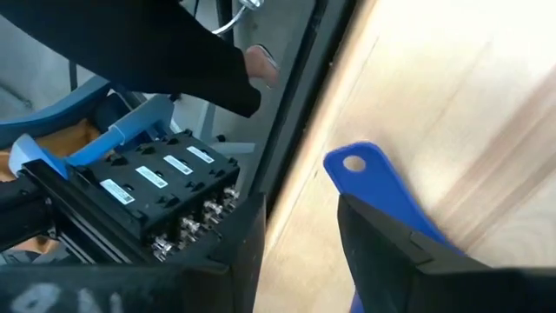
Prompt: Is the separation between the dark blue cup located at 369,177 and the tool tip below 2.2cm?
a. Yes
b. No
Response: b.

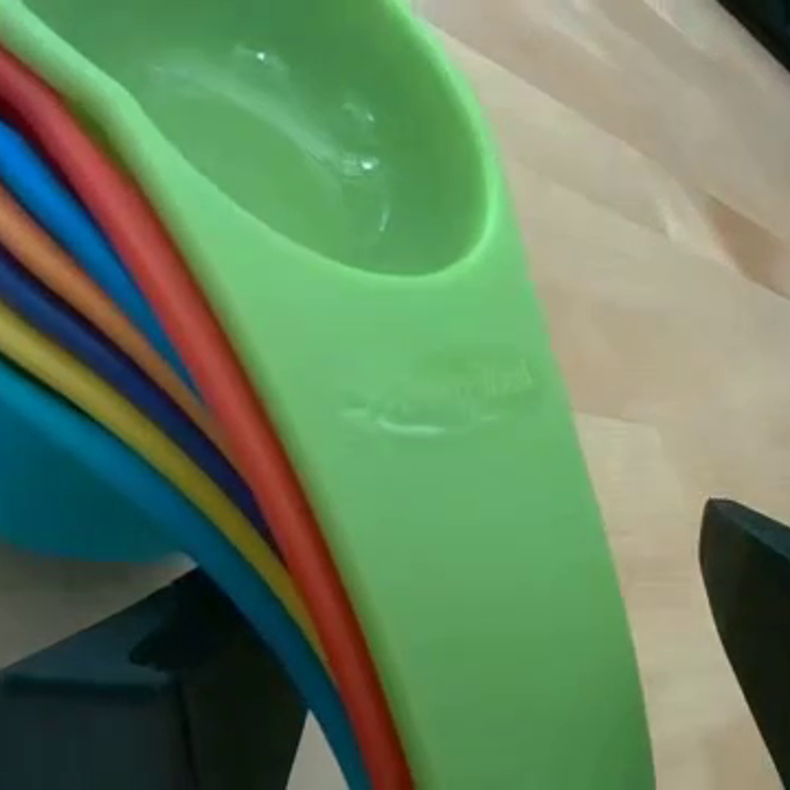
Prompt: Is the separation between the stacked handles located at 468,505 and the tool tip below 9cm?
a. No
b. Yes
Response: b.

